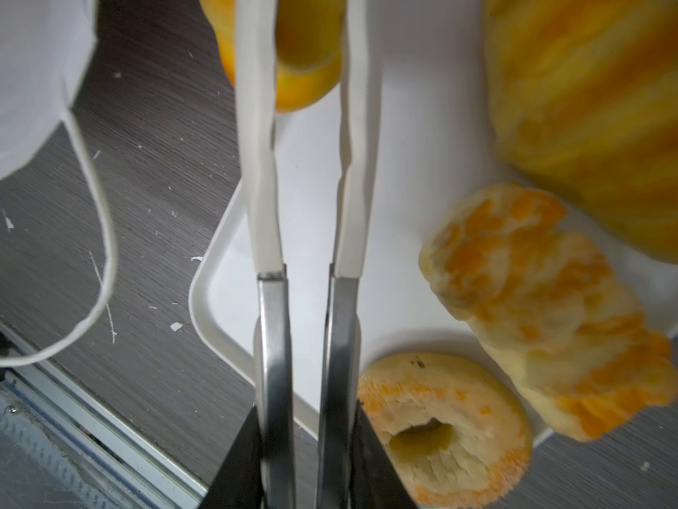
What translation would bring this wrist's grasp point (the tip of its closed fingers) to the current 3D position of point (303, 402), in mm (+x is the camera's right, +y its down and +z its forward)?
(-15, 50, 112)

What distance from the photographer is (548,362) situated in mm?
129

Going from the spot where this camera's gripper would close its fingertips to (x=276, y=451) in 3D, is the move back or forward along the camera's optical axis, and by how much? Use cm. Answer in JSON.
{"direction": "back", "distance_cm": 2.2}

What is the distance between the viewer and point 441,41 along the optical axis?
152 mm

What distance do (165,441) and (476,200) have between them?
0.305m

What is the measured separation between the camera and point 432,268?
0.462ft

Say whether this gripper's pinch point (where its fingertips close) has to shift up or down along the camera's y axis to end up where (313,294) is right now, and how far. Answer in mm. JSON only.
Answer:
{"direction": "up", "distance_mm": 26}

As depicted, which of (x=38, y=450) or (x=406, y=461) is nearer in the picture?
(x=406, y=461)

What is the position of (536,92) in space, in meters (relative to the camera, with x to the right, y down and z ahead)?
(0.074, -0.058, 0.118)

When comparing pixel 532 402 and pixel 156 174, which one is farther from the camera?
pixel 156 174

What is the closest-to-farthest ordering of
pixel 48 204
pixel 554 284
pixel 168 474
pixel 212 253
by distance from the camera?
pixel 554 284
pixel 212 253
pixel 48 204
pixel 168 474

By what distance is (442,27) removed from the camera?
0.151 meters

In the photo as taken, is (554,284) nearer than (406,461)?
Yes

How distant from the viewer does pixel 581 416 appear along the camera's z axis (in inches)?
5.24

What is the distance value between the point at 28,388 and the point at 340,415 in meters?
0.393

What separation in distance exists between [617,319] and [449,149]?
0.098 m

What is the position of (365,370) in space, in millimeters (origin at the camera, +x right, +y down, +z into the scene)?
(15, 68, 181)

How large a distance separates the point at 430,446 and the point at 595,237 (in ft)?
0.443

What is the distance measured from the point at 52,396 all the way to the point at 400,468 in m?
0.342

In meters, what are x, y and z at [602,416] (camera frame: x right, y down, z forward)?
(0.109, 0.064, 0.132)

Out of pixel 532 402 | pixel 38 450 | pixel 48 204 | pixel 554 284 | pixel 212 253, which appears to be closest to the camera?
pixel 554 284

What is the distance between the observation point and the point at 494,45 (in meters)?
0.130

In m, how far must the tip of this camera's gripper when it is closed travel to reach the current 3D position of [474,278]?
0.088

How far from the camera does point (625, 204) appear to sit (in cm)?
13.0

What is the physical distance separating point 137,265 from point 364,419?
217mm

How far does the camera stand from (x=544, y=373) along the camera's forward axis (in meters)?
0.131

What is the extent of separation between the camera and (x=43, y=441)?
0.268 meters
